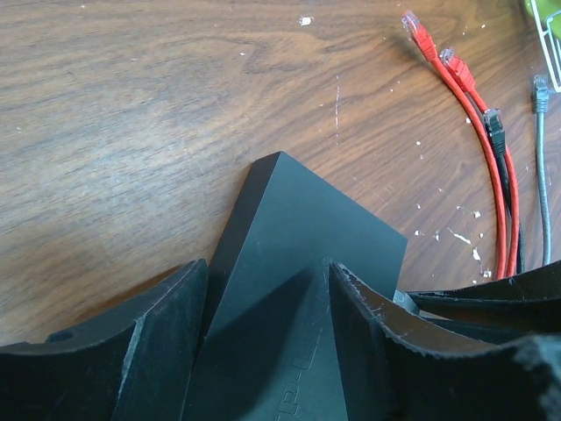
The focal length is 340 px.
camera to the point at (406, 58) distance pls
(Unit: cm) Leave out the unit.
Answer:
25.6
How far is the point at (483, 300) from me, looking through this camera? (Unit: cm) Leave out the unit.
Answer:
17.9
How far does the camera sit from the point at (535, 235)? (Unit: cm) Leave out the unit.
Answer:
36.6
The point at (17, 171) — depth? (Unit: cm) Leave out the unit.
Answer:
12.1
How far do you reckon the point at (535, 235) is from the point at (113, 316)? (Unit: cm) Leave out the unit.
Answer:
42.0
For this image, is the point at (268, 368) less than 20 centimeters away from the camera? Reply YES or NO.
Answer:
YES
